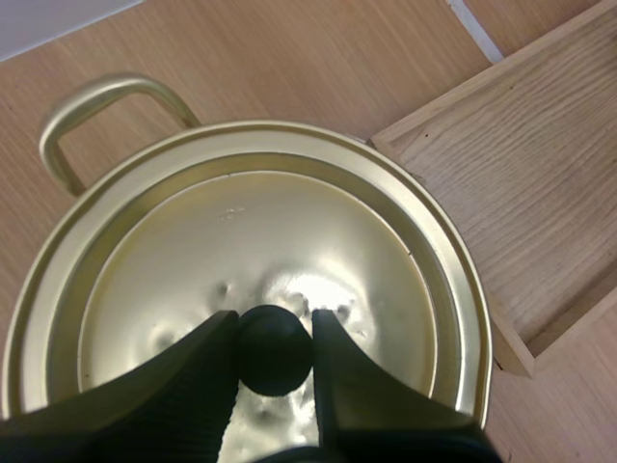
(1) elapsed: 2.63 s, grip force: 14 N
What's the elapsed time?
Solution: 2.63 s
(2) I want to know how far point 570,32 is from the camera. No need to be exact.
Solution: I'd say 0.25 meters.
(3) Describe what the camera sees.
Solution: A gripper's dark fingers are at a round black knob over a shiny gold lid on a pot with a loop handle, next to a wooden tray on a wood-grain surface.
(4) Taking depth into account, what's the distance between point 469,401 and the tray at 540,184? No need to be exact.
Solution: It's about 0.16 meters.
(5) depth from camera for the tray at 540,184
No need to be exact.
Solution: 0.24 meters or so.
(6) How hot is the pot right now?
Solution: Can't tell from a photo.
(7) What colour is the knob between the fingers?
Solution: It's black.
(8) The black knob at 274,351 and point 375,252: which one is nearer to the camera?
Solution: The black knob at 274,351 is closer to the camera.
